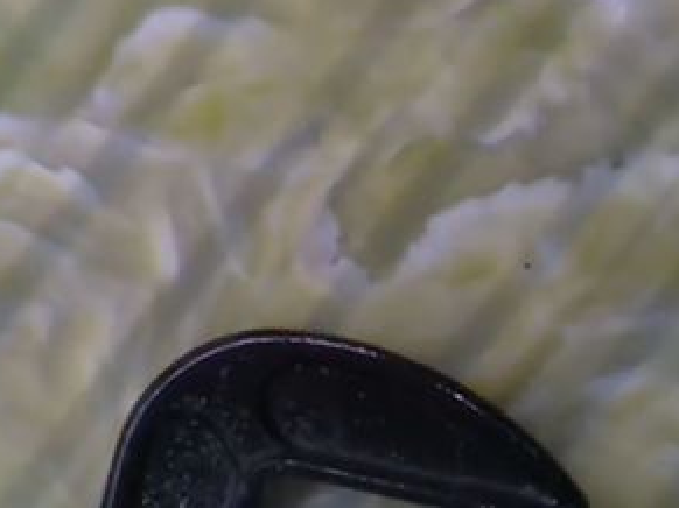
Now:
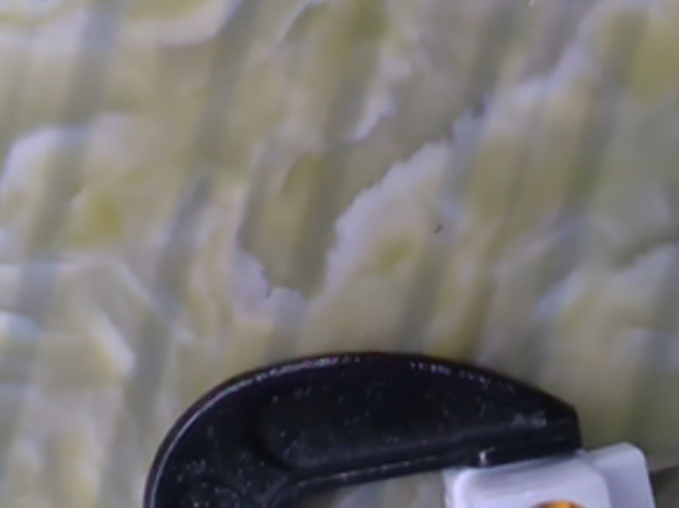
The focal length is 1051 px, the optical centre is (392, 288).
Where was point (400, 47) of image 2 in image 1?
[565, 70]
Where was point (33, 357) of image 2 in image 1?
[83, 227]
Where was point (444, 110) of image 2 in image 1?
[583, 150]
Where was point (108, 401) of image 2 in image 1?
[136, 301]
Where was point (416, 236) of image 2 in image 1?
[503, 263]
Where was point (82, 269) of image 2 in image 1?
[166, 160]
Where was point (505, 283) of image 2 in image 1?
[570, 346]
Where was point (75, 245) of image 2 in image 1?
[169, 135]
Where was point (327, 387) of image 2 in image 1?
[356, 375]
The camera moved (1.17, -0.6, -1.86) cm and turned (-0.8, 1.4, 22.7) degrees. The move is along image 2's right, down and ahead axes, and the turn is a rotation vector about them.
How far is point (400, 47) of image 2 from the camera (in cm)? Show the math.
Same point in image 1: (565, 70)
Lens distortion: small
Without the rotation = (565, 70) rotated by (0.8, -1.4, -22.7) degrees = (440, 11)
Shift in x = 440 - 400 = 40 px
Pixels from centre = 440 - 392 = 48 px
Depth = (focal length · move right - pixels from centre · move ahead) / shift = (1051 · 1.17 - 48 · (-1.86)) / 40 = (1229.67 - (-89.28)) / 40 = 1318.95 / 40 = 33.0 cm
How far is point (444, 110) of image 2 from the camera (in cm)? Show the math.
Same point in image 1: (583, 150)
Lens distortion: small
Without the rotation = (583, 150) rotated by (0.8, -1.4, -22.7) degrees = (487, 78)
Shift in x = 487 - 444 = 43 px
Pixels from centre = 487 - 392 = 95 px
Depth = (focal length · move right - pixels from centre · move ahead) / shift = (1051 · 1.17 - 95 · (-1.86)) / 43 = (1229.67 - (-176.7)) / 43 = 1406.37 / 43 = 32.7 cm
